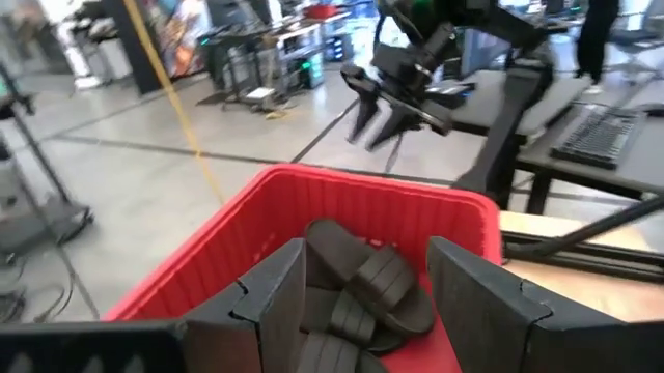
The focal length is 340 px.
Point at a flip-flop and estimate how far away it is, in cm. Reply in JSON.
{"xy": [375, 275], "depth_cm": 55.4}
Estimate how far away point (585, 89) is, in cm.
121.2
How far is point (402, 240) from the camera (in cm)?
65.5
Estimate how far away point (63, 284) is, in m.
2.026
